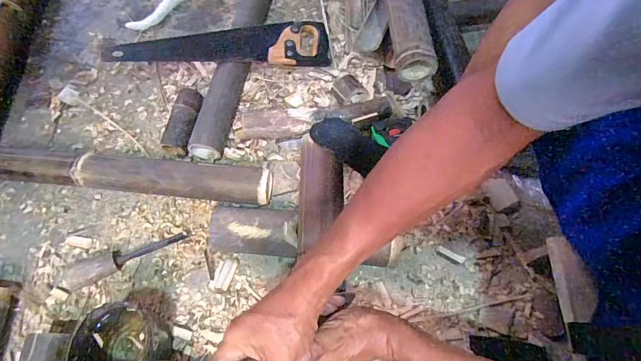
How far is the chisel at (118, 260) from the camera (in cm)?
59.1
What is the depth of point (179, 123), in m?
0.680
